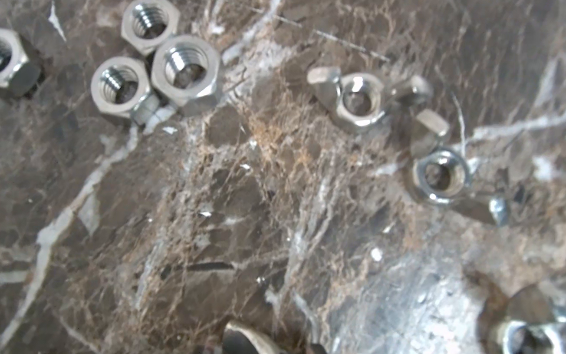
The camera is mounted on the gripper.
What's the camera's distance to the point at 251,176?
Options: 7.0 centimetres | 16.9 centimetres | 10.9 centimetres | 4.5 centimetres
10.9 centimetres
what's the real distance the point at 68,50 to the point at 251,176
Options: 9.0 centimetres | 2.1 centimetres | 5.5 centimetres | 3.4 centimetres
9.0 centimetres
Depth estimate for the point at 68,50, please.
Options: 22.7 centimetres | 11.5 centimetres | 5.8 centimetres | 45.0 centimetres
11.5 centimetres
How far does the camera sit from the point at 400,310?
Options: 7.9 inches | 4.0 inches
4.0 inches
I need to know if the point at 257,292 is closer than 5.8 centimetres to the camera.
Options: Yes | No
No
